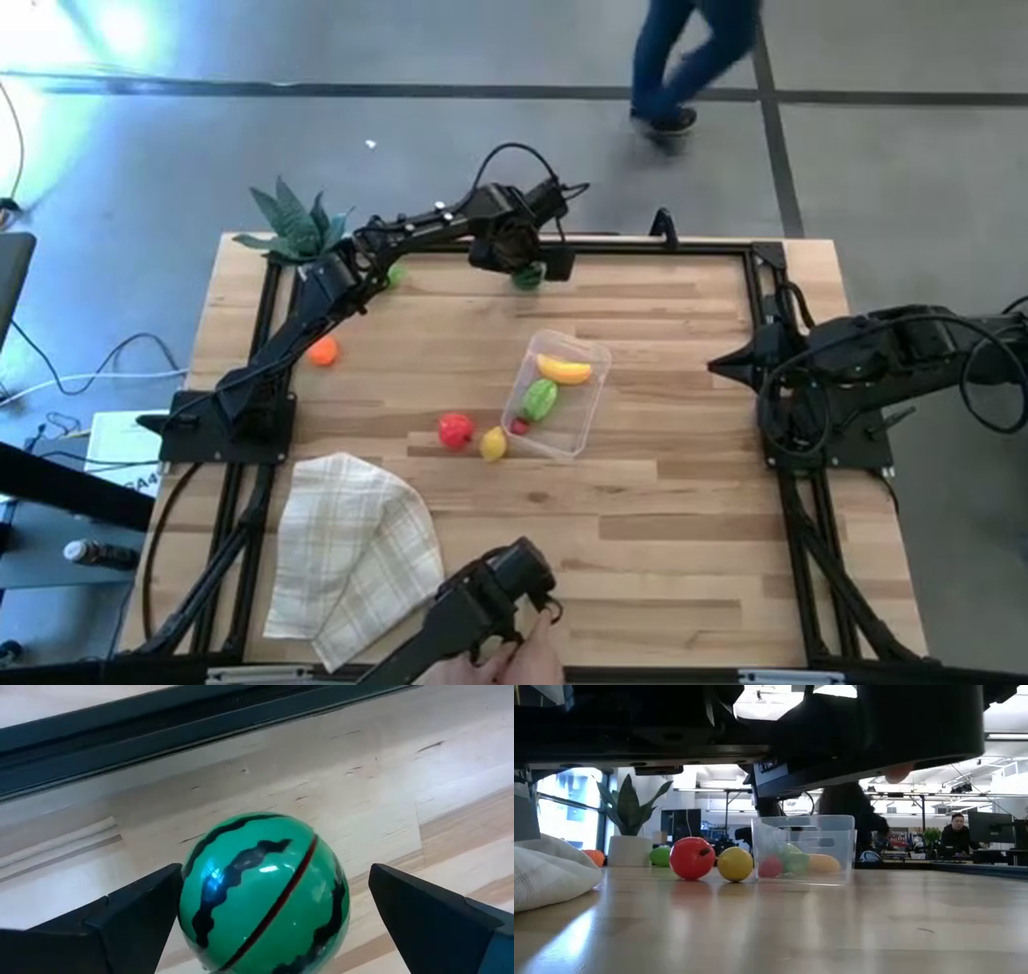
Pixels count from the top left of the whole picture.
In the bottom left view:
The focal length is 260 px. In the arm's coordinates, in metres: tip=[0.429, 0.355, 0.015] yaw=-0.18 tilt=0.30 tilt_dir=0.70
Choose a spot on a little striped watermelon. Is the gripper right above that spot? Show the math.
Little striped watermelon: pixel (264, 893)
Where the gripper would land: (283, 877)
Offset right in the image ≈ -0.014 m
Offset up in the image ≈ 0.005 m (measured in the arm's xy plane; from this camera angle, the point appears below the landing spot)
Image right, in the arm's axes = (cos(yaw), sin(yaw)) = (cos(-0.18), sin(-0.18)) = (0.984, -0.179)
Image up, in the arm's axes = (-sin(yaw), cos(yaw)) = (0.179, 0.984)
Move = offset right × image right + offset up × image up = -0.014 × (0.984, -0.179) + 0.005 × (0.179, 0.984) = (-0.013, 0.007) m
Goal = tip + move = (0.429, 0.355) + (-0.013, 0.007) = (0.416, 0.362) m
Length of the move = √((-0.013)² + 0.007²) = 0.015 m
Lined up (within 0.02 m)? 0.015 < 0.02, so yes
